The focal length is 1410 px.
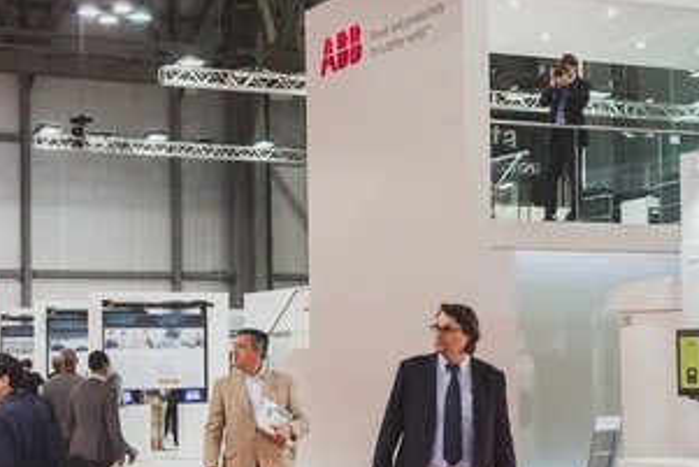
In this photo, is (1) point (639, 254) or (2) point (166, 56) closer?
(1) point (639, 254)

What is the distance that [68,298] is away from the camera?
23.5 meters

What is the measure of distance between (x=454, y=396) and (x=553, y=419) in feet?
21.1

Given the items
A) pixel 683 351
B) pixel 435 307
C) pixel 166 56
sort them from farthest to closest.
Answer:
pixel 166 56, pixel 435 307, pixel 683 351

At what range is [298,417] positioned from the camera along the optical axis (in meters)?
7.04

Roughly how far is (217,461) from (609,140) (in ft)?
18.9

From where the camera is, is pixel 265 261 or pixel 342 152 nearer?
pixel 342 152

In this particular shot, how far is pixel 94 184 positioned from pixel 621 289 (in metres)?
16.2

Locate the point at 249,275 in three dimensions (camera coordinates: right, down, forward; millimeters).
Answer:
(-1722, 724, 24378)

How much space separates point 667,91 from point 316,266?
3428 millimetres

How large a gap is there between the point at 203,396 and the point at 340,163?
579 centimetres

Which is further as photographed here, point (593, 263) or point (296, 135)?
point (296, 135)

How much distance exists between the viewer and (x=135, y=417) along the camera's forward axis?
17.2 m

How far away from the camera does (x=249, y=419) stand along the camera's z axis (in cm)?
690

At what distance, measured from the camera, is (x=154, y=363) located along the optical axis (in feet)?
55.8

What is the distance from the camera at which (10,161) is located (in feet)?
75.9

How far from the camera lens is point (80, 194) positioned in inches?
929

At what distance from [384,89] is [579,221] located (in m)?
1.93

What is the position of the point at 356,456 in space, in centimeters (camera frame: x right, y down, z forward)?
(6, 188, 1182)

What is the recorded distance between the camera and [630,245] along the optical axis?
11494 millimetres

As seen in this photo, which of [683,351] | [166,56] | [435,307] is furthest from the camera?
[166,56]

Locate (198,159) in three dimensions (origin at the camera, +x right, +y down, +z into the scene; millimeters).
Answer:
(-2525, -1238, 23782)

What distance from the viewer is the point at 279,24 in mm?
21701
